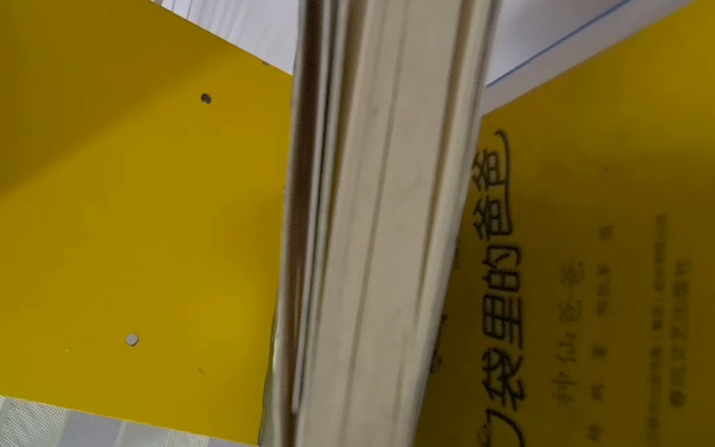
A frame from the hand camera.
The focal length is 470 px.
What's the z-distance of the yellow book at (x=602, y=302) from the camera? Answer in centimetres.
The yellow book at (x=602, y=302) sits about 11.2 centimetres away.
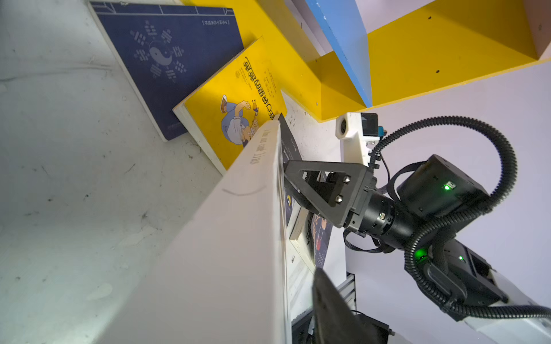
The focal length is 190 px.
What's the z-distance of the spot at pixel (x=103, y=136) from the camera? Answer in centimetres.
The spot at pixel (x=103, y=136) sits about 18.1 centimetres away.
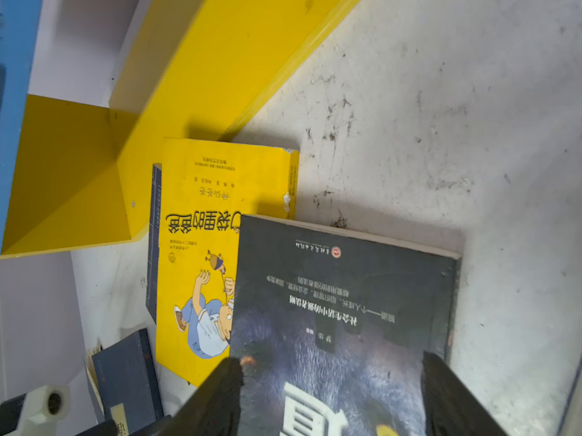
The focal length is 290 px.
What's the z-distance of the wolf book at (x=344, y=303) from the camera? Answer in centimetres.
The wolf book at (x=344, y=303) sits about 16.9 centimetres away.
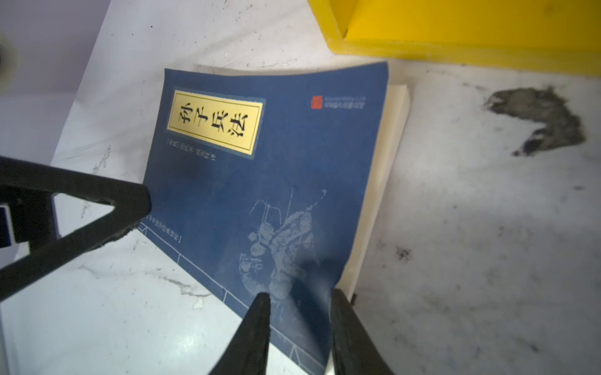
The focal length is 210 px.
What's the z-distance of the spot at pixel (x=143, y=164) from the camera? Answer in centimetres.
The spot at pixel (x=143, y=164) sits about 21.0 centimetres away.
